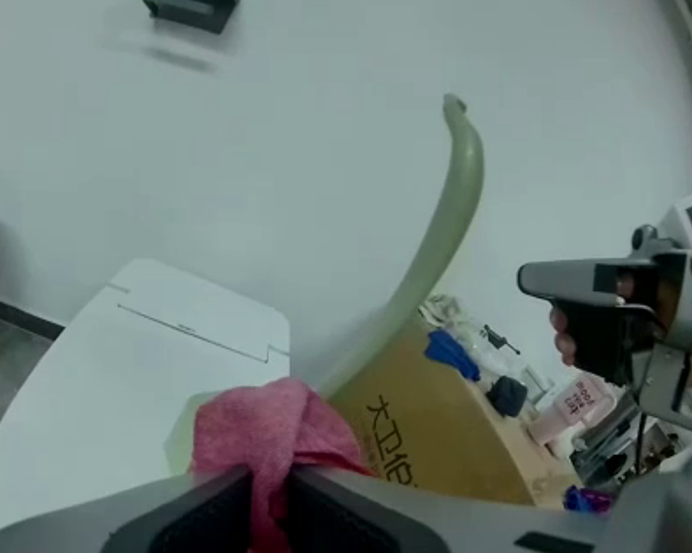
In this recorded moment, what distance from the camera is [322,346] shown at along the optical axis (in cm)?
84.3

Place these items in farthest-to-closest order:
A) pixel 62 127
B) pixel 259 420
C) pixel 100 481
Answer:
pixel 62 127, pixel 100 481, pixel 259 420

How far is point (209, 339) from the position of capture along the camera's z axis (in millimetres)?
422

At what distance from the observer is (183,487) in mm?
57

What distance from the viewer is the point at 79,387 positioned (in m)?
0.208

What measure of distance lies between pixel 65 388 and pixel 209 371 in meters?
0.221

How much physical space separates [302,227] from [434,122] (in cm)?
41.3

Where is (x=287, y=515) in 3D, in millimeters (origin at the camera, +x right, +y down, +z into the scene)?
(-18, 96, 78)

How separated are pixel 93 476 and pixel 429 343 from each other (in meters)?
0.694

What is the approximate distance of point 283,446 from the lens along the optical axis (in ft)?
0.292

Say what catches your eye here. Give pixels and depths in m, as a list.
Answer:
- cloth (266, 429): 0.093 m

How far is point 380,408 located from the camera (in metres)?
0.676

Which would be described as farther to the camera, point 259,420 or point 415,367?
point 415,367

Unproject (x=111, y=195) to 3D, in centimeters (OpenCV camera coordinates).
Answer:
(-54.7, -23.5, 49.2)

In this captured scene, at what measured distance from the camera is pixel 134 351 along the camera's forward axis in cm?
30.4

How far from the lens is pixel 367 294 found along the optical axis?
79.9cm

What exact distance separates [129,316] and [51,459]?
0.869 ft

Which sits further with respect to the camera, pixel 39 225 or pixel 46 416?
pixel 39 225
